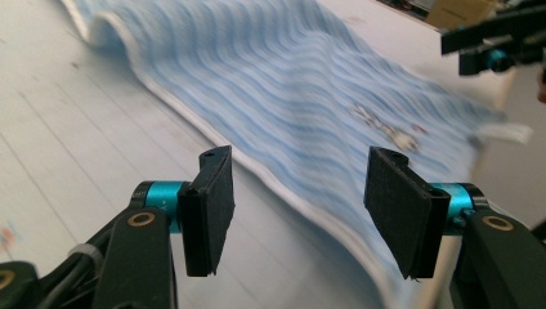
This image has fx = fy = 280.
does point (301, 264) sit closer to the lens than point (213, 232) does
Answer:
No.
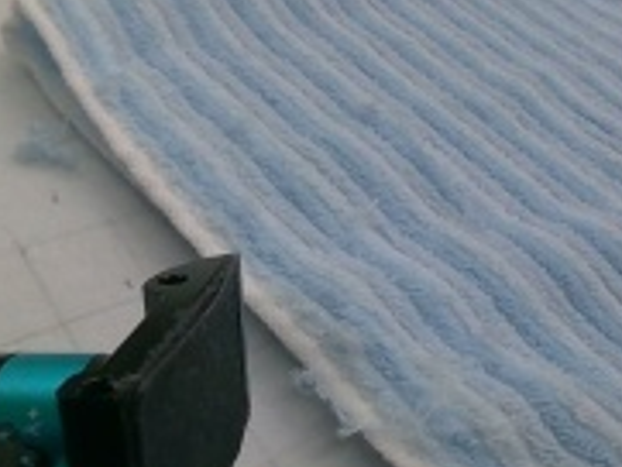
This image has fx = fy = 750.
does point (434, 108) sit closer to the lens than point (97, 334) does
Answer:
No.
